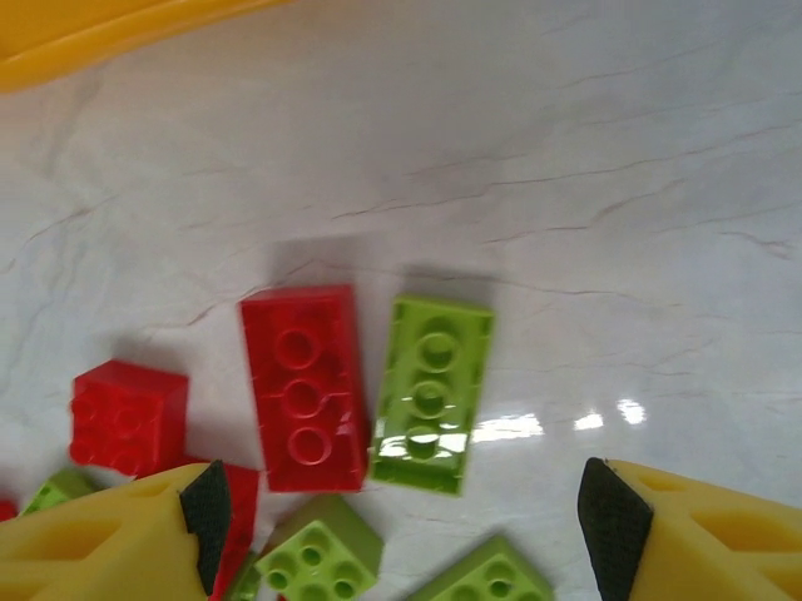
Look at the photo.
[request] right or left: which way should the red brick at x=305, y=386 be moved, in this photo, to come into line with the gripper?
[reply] Right.
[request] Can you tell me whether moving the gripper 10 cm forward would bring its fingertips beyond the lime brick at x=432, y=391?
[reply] Yes.
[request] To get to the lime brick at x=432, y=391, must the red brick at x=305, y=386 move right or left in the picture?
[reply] Right.
